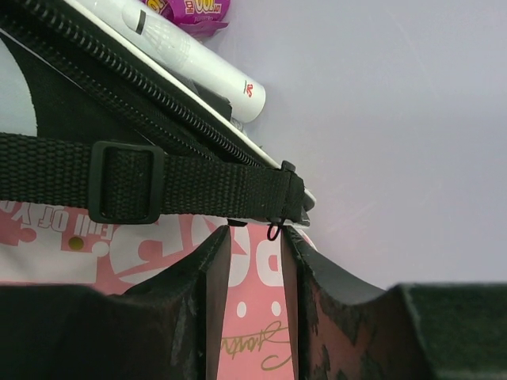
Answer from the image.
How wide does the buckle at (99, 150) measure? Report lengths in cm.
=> approximately 2.2 cm
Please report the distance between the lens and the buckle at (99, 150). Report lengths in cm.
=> approximately 9.1 cm
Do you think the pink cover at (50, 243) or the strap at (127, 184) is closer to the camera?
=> the strap
